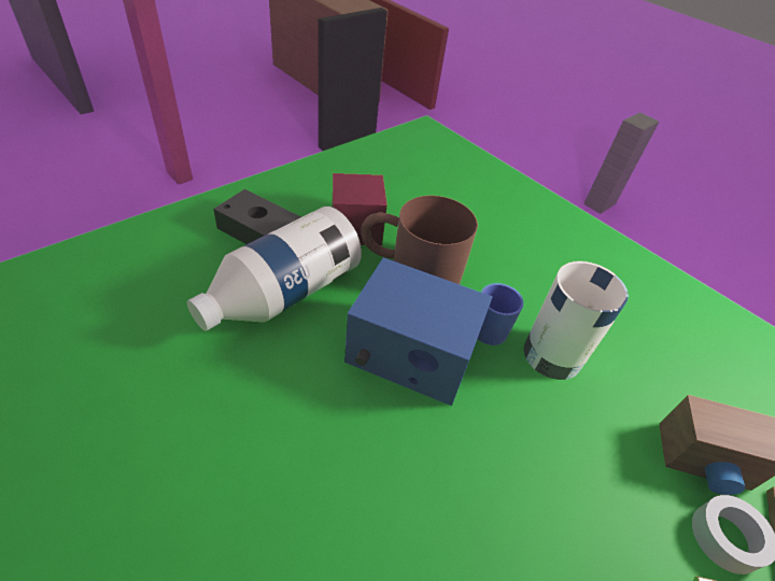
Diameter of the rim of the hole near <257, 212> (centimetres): 2 cm
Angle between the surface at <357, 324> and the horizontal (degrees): 89°
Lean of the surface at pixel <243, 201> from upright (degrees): 90°
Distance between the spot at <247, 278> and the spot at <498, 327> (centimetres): 23 cm
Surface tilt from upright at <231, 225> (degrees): 1°
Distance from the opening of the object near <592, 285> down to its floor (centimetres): 9 cm
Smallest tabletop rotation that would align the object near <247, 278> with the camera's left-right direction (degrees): 46°
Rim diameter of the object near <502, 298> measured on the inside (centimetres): 4 cm
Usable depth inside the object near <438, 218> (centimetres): 8 cm
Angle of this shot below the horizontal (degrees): 46°
